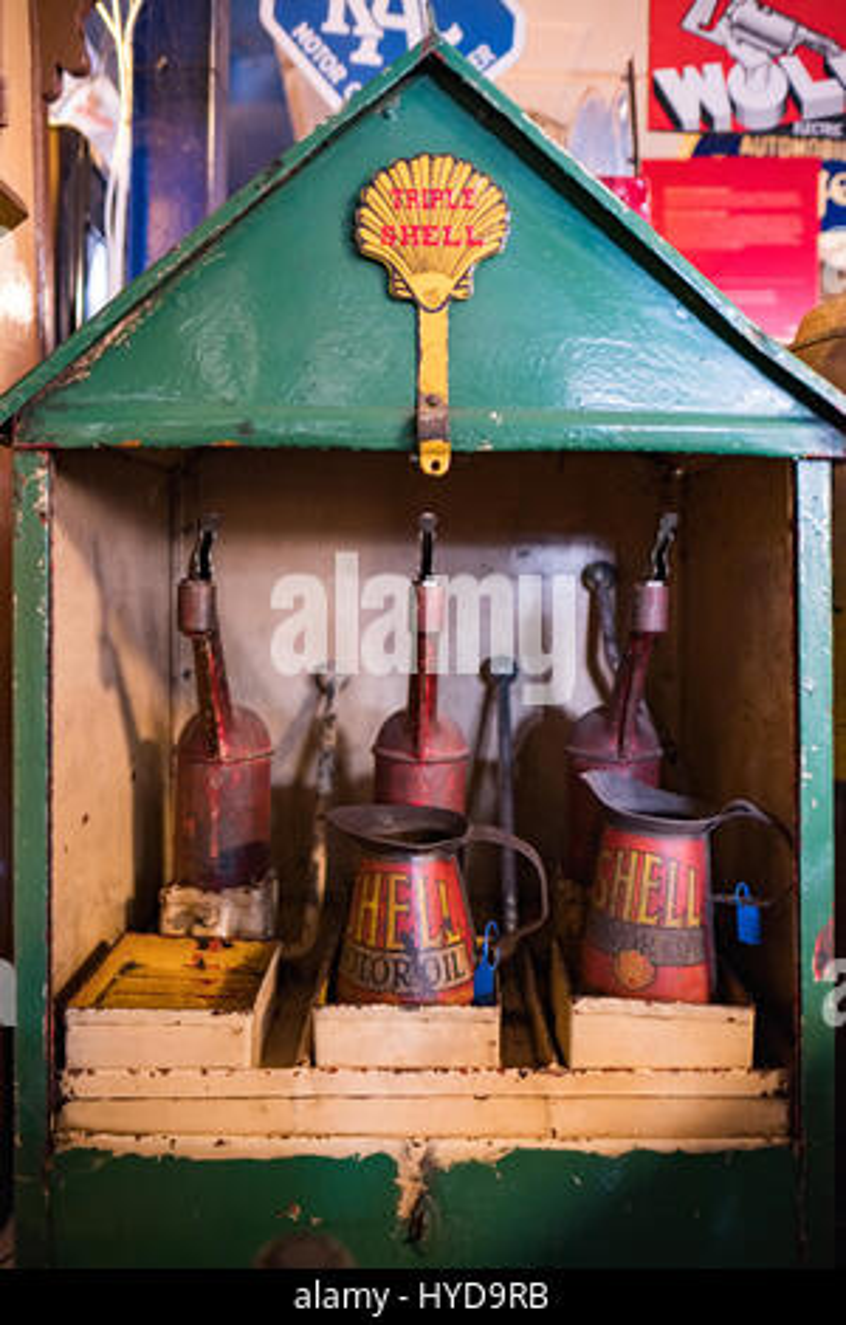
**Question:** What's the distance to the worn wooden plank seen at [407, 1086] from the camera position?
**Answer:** 110.4 cm

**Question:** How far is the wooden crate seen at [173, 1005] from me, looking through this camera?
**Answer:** 116.4 cm

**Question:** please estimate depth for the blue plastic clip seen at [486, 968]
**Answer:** 119.1 cm

